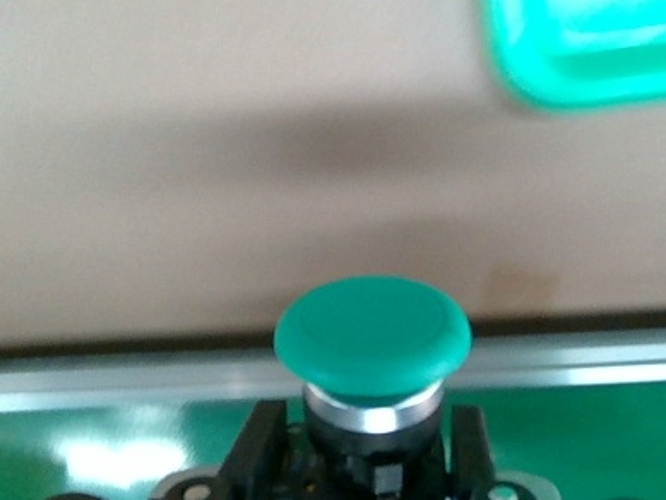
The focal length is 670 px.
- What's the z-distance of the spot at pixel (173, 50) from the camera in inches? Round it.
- 10 inches.
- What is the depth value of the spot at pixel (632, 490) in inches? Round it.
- 10 inches.
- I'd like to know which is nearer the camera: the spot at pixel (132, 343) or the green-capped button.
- The green-capped button.
